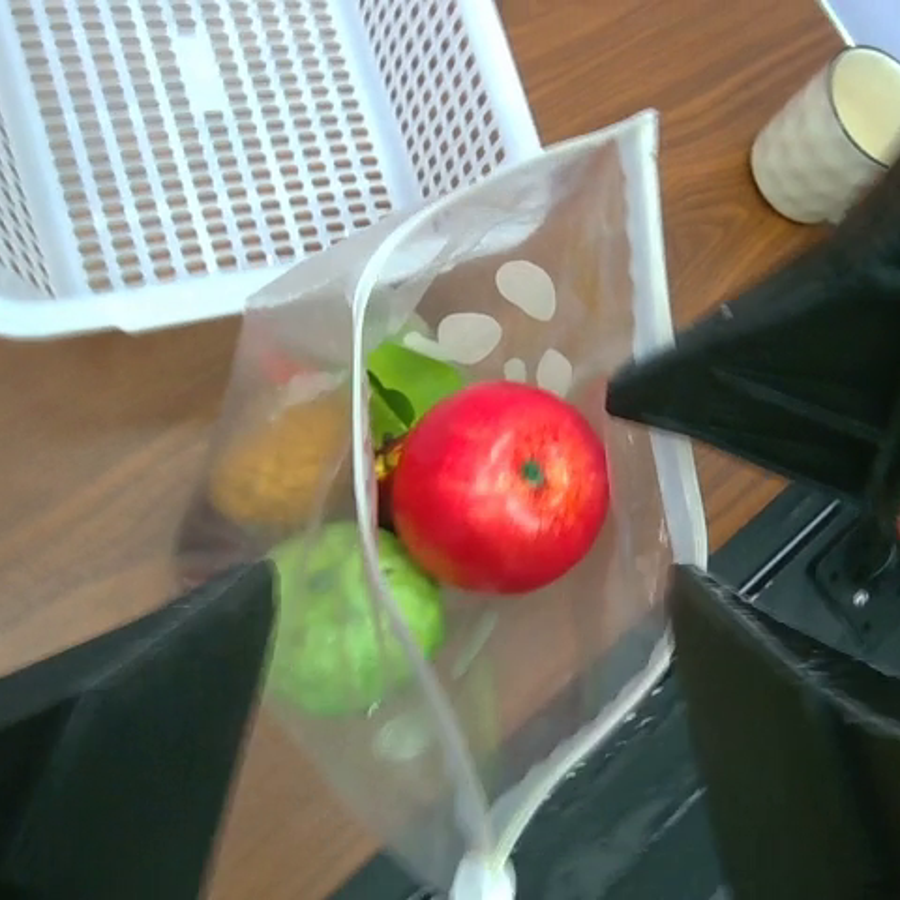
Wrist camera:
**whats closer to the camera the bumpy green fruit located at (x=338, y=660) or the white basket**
bumpy green fruit

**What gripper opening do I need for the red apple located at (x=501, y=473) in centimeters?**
7.4

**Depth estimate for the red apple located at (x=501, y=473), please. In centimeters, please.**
23.6

